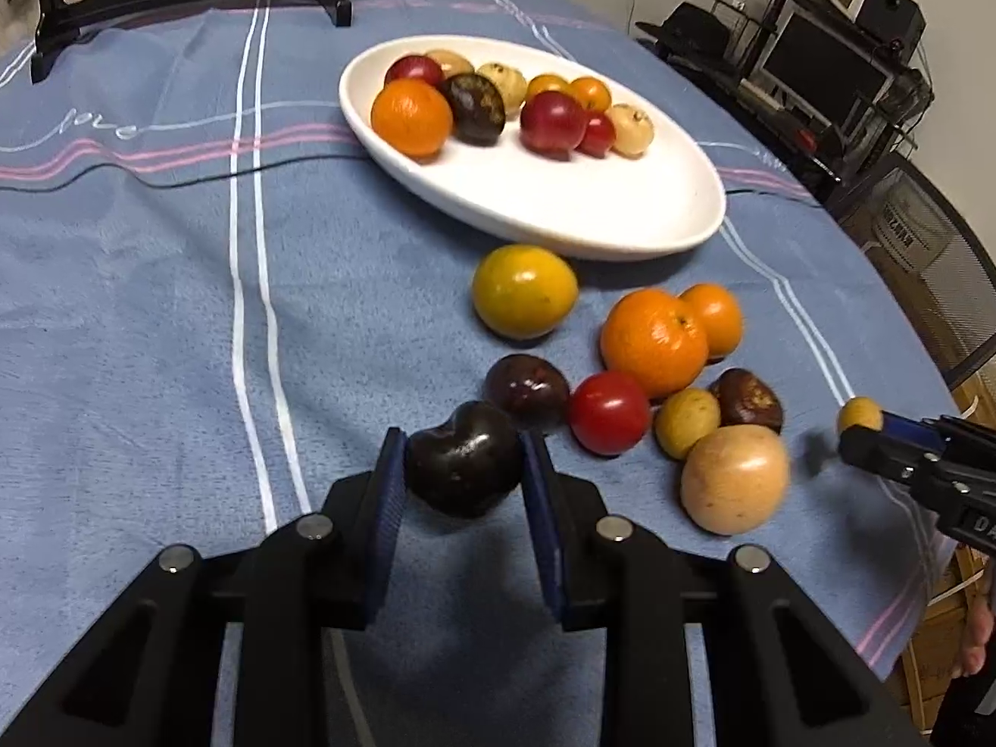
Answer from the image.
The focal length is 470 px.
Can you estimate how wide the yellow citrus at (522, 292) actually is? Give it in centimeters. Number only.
3.9
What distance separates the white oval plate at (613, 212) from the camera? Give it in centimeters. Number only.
26.3
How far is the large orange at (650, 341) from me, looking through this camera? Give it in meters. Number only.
0.166
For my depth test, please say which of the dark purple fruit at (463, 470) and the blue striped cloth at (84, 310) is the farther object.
blue striped cloth
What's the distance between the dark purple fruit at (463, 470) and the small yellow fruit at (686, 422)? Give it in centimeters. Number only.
10.1
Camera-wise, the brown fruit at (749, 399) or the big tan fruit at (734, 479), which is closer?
big tan fruit
